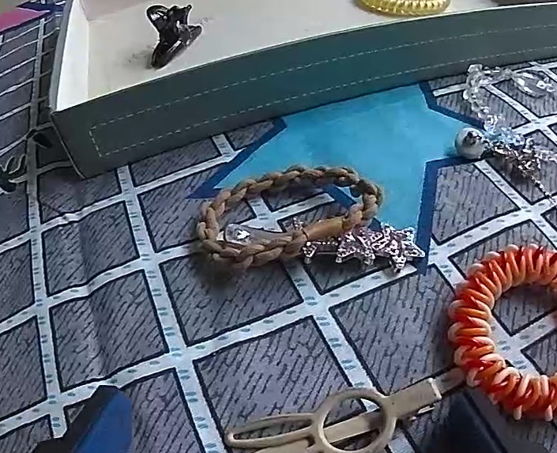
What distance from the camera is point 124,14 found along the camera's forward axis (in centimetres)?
32.8

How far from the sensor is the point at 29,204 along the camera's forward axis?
7.59 inches

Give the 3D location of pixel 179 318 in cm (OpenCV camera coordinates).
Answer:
(-3.0, 2.8, 14.6)

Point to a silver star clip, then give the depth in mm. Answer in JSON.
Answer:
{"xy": [375, 247], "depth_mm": 149}

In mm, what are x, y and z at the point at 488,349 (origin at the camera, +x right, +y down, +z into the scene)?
(55, 32, 117)

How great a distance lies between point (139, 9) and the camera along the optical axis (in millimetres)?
329

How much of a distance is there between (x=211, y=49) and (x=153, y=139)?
8.9 centimetres

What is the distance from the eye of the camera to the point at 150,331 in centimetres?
14.4

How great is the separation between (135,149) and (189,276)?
0.070 meters

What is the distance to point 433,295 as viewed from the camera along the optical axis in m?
0.142

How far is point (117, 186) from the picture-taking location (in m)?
0.194

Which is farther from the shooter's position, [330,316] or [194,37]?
[194,37]

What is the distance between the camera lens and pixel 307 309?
144 mm

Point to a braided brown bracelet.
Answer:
(288, 216)

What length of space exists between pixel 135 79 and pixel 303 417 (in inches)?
7.91

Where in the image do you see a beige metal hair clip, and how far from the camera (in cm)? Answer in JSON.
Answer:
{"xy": [324, 437], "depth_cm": 11.3}

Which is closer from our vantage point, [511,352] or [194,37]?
[511,352]

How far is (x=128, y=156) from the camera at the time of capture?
19.9 cm

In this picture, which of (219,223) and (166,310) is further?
(219,223)

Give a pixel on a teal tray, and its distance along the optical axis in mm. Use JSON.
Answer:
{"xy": [324, 81], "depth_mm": 203}

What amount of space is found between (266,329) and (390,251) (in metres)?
0.045

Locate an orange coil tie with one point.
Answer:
(533, 334)
